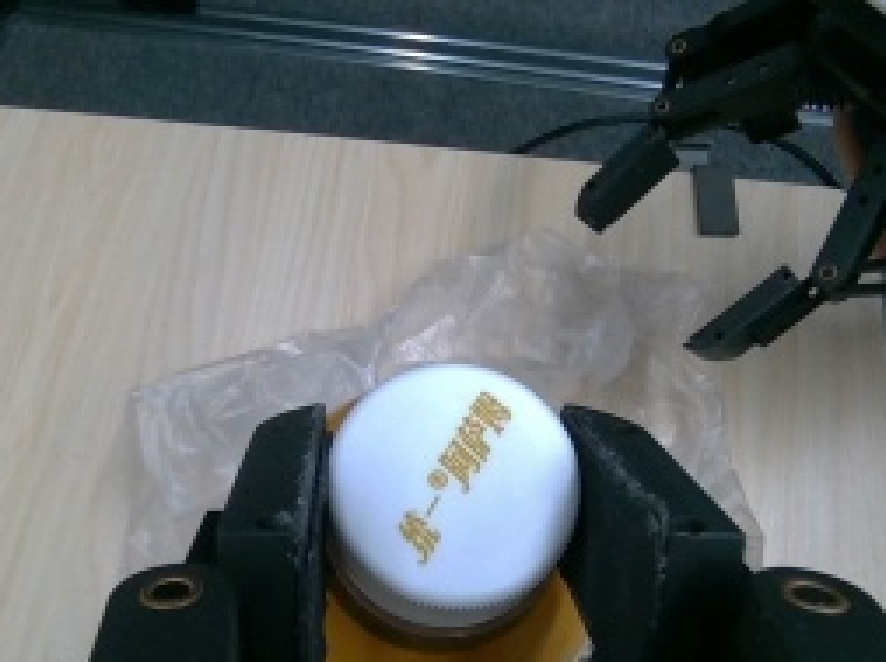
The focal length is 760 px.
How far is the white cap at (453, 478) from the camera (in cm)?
9.3
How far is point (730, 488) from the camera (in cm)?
31.9
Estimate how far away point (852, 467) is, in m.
0.352
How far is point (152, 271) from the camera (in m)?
0.411
